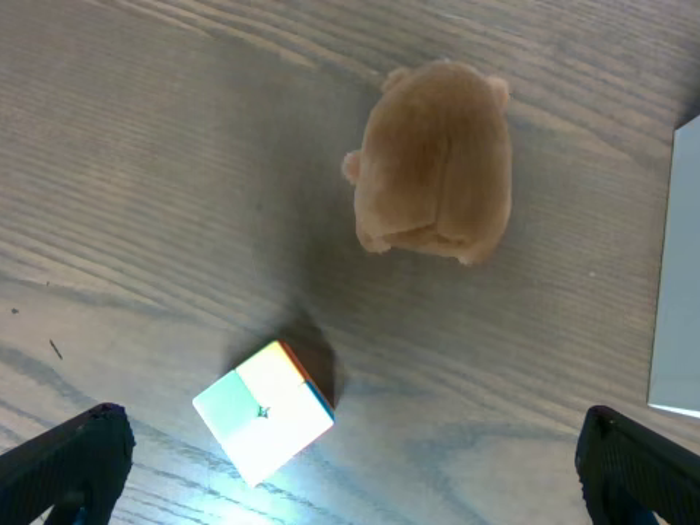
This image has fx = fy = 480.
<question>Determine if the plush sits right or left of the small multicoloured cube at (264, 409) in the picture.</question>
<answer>right</answer>
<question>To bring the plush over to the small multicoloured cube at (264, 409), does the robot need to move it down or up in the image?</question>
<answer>down</answer>
